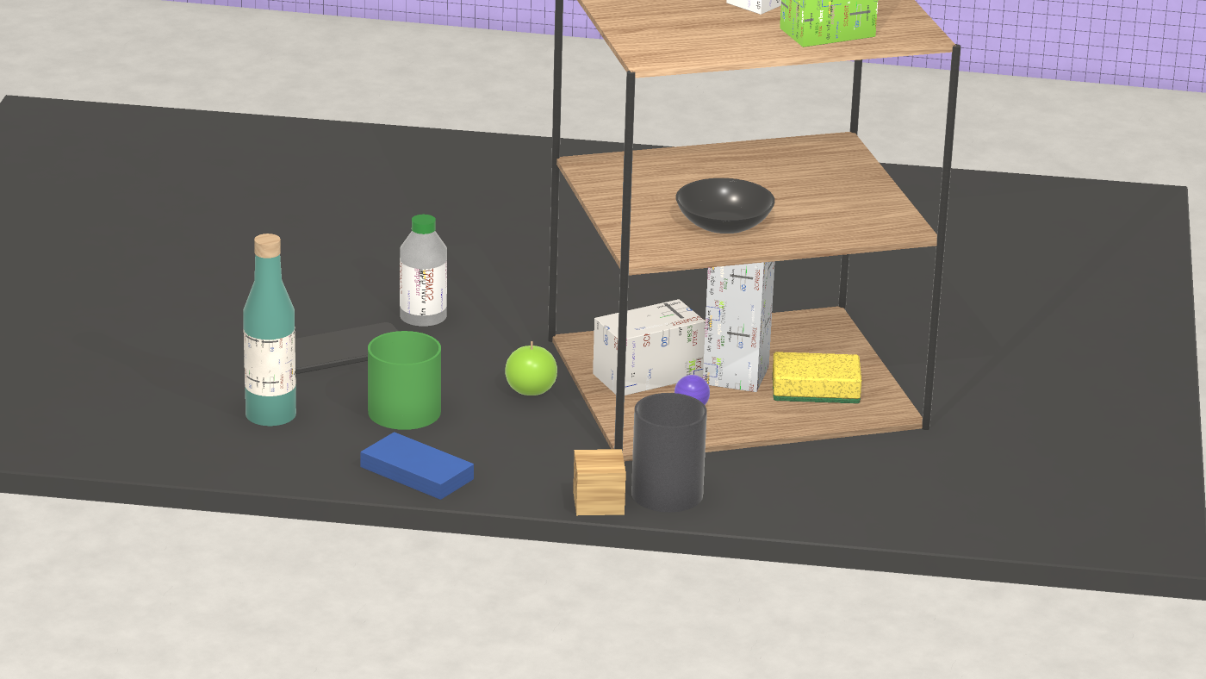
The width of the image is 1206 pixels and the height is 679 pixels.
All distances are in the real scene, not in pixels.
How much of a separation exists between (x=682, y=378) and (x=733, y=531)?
11.18 inches

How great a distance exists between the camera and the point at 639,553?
17.983ft

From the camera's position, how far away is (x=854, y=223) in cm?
398.9

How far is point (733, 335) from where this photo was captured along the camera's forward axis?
4.098 metres

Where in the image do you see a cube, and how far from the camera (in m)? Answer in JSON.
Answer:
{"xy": [599, 482], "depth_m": 3.851}

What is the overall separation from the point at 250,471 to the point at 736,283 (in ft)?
2.040

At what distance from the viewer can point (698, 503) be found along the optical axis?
3.898m

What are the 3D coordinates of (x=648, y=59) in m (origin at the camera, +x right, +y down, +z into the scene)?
(0.050, -0.311, 3.785)

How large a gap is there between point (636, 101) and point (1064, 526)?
332.4cm

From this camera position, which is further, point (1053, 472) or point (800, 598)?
point (800, 598)

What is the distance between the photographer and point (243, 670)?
5147mm

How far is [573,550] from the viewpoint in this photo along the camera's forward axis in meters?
5.485

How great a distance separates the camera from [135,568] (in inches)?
212.59

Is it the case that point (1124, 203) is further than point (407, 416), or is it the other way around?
point (1124, 203)

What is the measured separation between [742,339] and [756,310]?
4.5cm

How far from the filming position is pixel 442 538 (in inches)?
216.74

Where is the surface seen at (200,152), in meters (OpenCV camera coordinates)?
(-0.558, -0.260, 4.719)

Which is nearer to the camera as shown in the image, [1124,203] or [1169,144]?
[1124,203]

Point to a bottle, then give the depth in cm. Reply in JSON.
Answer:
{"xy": [269, 340], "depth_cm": 398.2}
